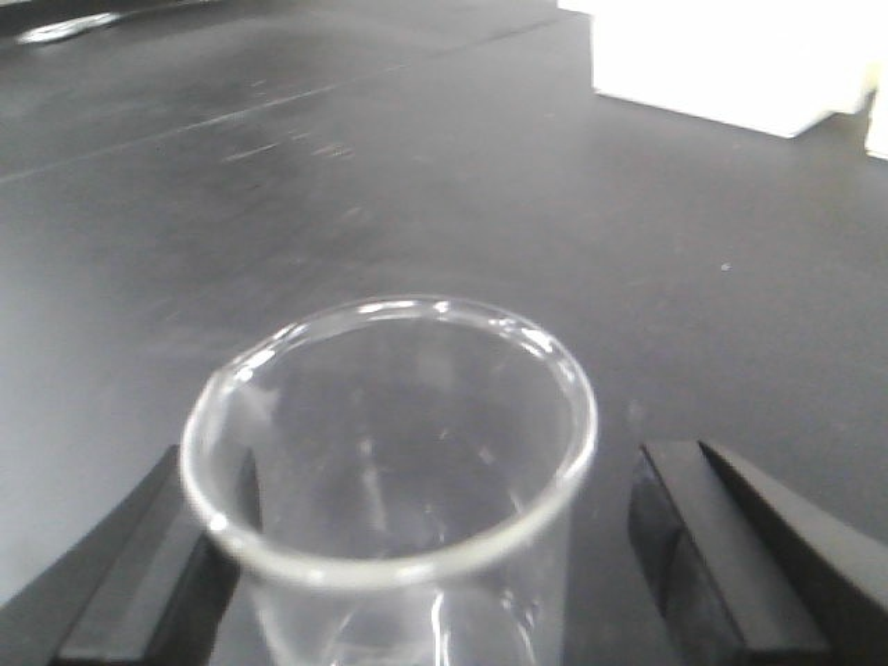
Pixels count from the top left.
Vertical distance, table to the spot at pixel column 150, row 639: 8.0 centimetres
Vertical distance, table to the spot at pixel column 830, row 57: 5.8 centimetres
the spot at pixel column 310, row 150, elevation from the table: 0.0 centimetres
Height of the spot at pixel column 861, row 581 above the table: 8.3 centimetres
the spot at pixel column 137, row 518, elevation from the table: 7.7 centimetres
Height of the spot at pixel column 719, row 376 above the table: 0.0 centimetres
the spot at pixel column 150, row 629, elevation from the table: 8.0 centimetres
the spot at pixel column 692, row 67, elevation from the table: 4.0 centimetres
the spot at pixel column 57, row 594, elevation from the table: 8.1 centimetres
